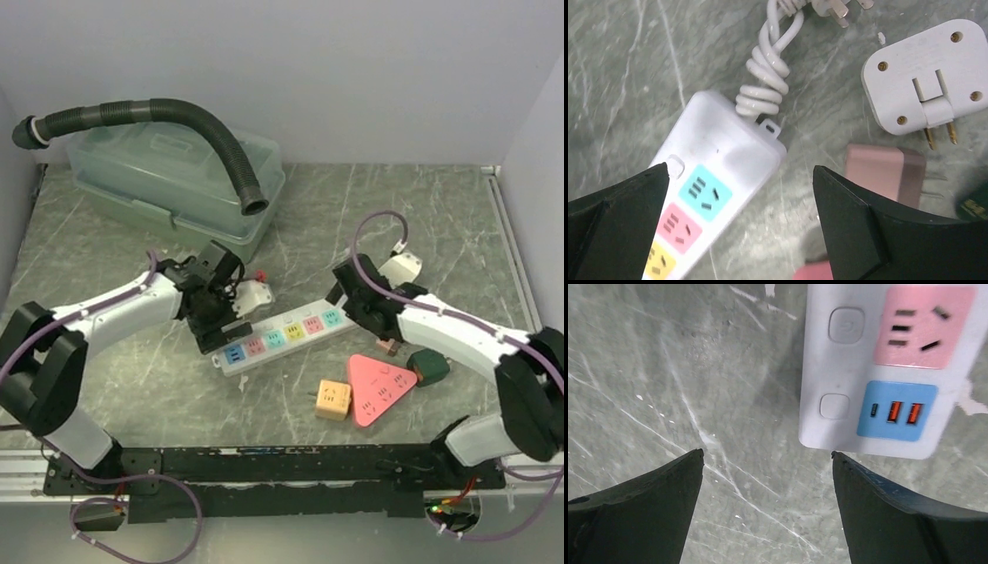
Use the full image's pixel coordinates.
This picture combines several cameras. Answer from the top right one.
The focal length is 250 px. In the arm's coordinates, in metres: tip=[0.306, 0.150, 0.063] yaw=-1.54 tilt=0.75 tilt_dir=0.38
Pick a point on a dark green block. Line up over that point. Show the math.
Dark green block: at (980, 204)
Spot straight below the gripper: (754, 159)
Gap right in the picture ≈ 0.138 m
Gap up in the picture ≈ -0.022 m
Picture right, in the arm's axes = (cos(yaw), sin(yaw)) = (cos(-1.54), sin(-1.54)) = (0.031, -1.000)
Picture up, in the arm's axes = (-sin(yaw), cos(yaw)) = (1.000, 0.031)
Move = gap right × picture right + gap up × picture up = 0.138 × (0.031, -1.000) + (-0.022) × (1.000, 0.031) = (-0.018, -0.139) m
Target = tip + move = (0.306, 0.150) + (-0.018, -0.139) = (0.288, 0.011) m
Length of the move = √((-0.018)² + (-0.139)²) = 0.140 m
Lined up already (within 0.02 m)? 0.140 ≥ 0.02, so no
